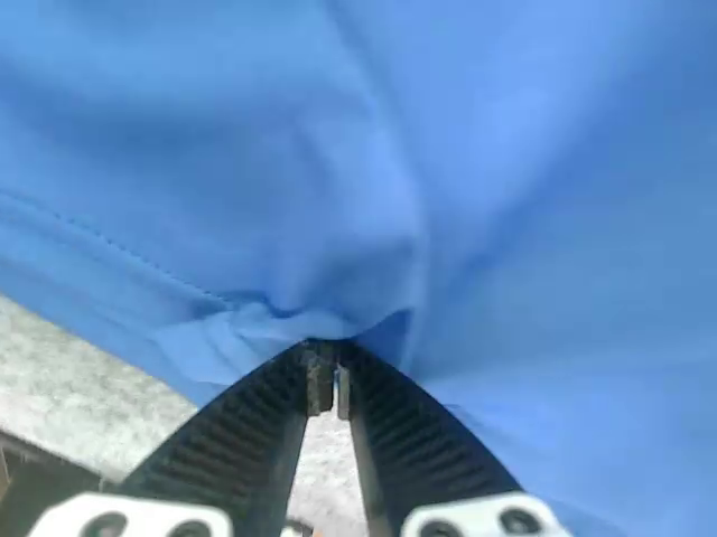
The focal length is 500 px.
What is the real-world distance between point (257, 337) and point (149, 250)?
0.105 feet

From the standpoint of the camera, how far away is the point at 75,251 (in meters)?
0.114

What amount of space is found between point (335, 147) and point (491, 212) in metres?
0.034

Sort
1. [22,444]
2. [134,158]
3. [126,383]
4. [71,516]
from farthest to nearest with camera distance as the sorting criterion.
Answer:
[22,444] → [126,383] → [134,158] → [71,516]

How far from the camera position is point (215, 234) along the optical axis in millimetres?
111

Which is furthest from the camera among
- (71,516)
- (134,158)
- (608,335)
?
(608,335)

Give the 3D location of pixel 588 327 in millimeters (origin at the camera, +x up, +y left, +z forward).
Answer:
(-14, -52, 120)

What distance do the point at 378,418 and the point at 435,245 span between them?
0.125 ft

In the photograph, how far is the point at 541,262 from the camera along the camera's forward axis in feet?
0.360

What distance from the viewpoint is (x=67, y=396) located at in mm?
165

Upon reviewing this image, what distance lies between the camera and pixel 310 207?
0.105m

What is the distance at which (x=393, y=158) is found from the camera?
0.097 meters

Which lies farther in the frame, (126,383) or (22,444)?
(22,444)

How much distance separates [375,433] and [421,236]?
0.041 meters

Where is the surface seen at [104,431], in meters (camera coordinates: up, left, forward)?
(-0.058, 0.094, 0.180)

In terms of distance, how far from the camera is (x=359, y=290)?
0.386ft

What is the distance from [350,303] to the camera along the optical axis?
4.75 inches

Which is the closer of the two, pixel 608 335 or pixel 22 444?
pixel 608 335

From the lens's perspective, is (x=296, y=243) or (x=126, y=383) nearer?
(x=296, y=243)

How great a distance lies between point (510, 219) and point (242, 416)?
0.219ft

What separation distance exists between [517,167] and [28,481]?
8.57 inches

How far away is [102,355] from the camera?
0.147 metres

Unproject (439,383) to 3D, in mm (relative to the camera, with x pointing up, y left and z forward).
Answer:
(-31, -19, 137)
